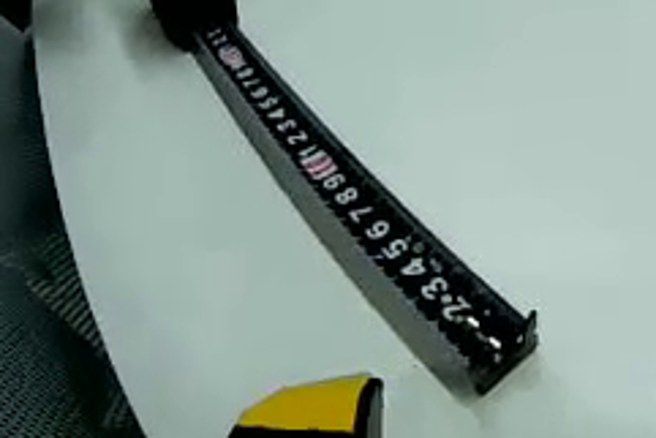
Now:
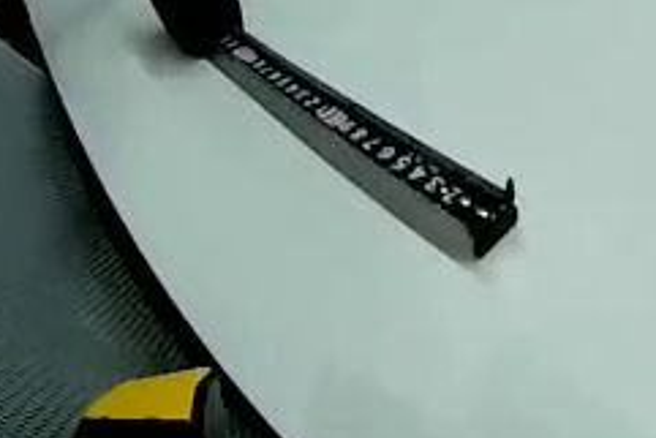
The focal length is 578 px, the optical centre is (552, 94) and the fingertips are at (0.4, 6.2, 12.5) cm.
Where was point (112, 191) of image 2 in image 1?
[66, 207]
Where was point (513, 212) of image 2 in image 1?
[530, 343]
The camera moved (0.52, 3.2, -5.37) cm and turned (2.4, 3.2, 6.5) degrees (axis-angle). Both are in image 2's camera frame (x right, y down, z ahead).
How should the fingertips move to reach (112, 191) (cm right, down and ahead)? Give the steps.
Match in image 1: (66, 207)
Lens distortion: too large to triangulate
Estimated depth ≈ 22.7 cm
Right of the camera ≈ -22.1 cm
Down from the camera ≈ 4.9 cm
Offset = (right, down, depth) - fingertips = (-22.1, 4.9, 22.7) - (0.4, 6.2, 12.5) = (-22.5, -1.3, 10.2) cm
If I closed now, would that point be between the fingertips? no
